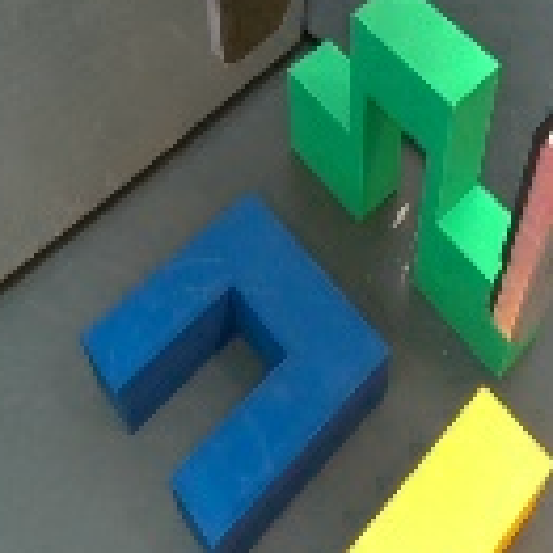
- In this photo, does the spot at (496, 183) lie less than 21 centimetres from the point the shot was taken from?
- No
- Distance to the spot at (56, 183) exceeds distance to the spot at (116, 458) by how much? Reply in plain English.
- The gap is 5.2 centimetres.
- Estimate the distance from the camera to the spot at (10, 6). Reply in plain English.
- That's 34.4 centimetres.
- Need depth of the spot at (318, 192) from the camera. Reply in plain English.
- I'd say 37.7 centimetres.
